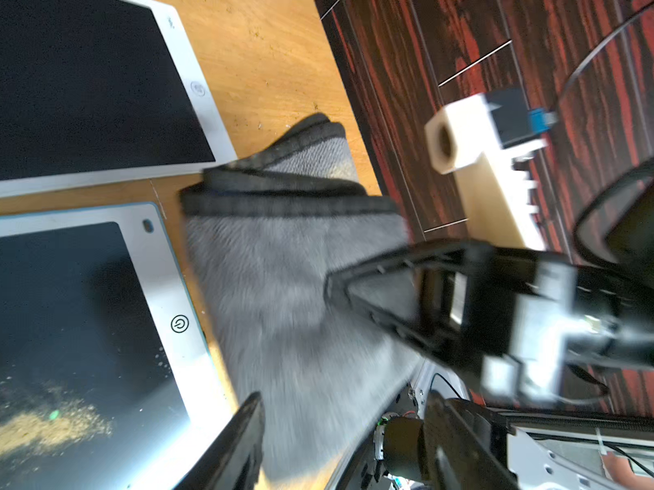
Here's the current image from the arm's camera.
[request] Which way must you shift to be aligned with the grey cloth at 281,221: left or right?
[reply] Confirmed: left.
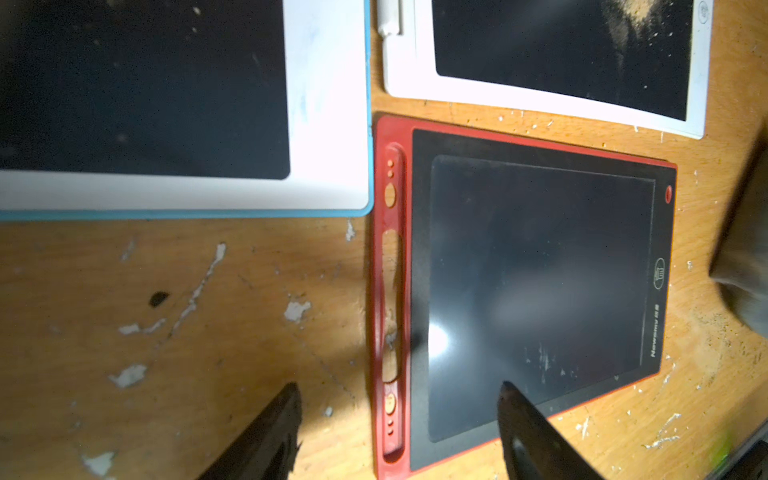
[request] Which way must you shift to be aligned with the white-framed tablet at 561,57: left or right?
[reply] Confirmed: right.
